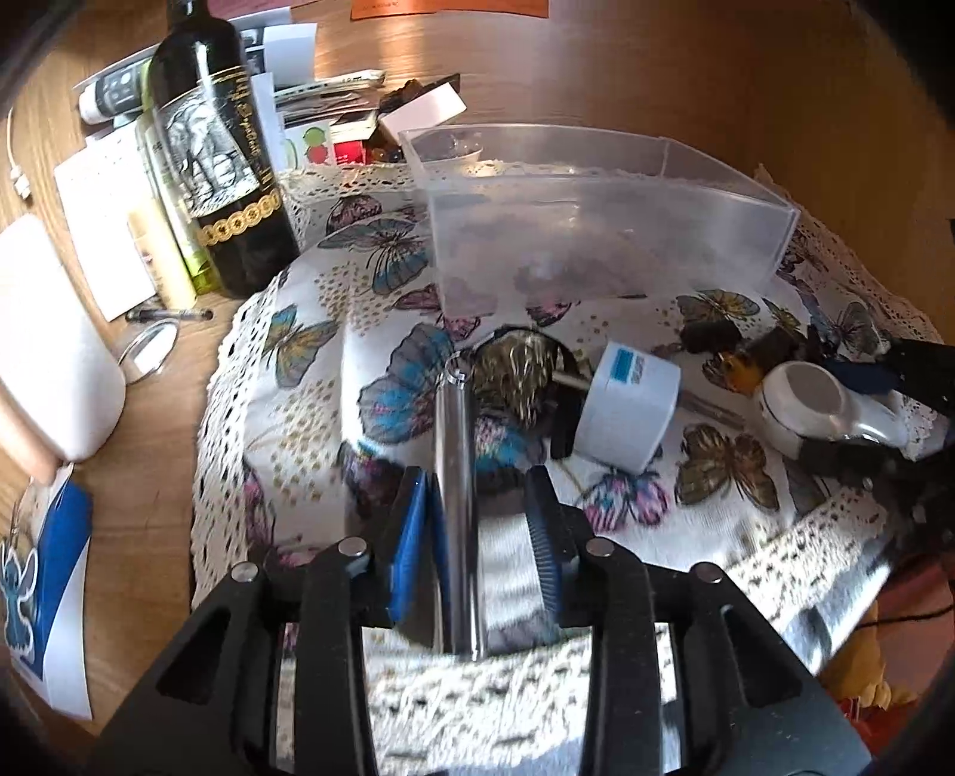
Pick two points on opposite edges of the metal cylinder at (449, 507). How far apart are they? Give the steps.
Real size ~ 1.3 cm
Edge pixels: (434, 507), (477, 507)
Size in the image = 477 - 434 = 43 px
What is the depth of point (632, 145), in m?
0.261
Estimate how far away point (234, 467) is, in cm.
12.6
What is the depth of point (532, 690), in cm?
7.7
